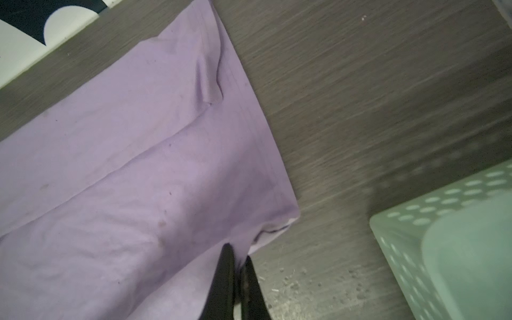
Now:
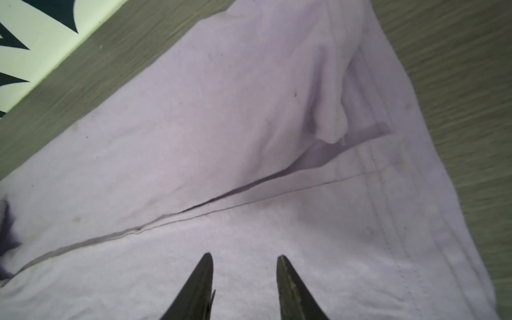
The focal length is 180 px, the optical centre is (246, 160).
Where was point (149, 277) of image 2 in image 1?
[108, 212]
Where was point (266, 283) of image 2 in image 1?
[185, 192]
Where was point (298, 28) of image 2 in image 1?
[196, 46]
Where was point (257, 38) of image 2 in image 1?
[175, 51]
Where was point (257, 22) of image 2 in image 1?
[175, 42]
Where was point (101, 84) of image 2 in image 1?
[68, 81]
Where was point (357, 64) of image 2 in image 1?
[224, 65]
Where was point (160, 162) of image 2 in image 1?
[116, 130]
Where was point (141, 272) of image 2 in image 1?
[102, 211]
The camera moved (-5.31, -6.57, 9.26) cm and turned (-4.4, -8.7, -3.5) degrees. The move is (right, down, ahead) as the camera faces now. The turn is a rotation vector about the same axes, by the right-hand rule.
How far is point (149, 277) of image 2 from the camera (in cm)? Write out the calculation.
In image 1: (108, 212)
Lens distortion: small, but non-square pixels can throw off triangulation
Depth: about 16.2 cm
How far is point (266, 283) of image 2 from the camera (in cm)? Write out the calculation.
In image 1: (185, 192)
Lens distortion: small, but non-square pixels can throw off triangulation
Depth: about 12.5 cm
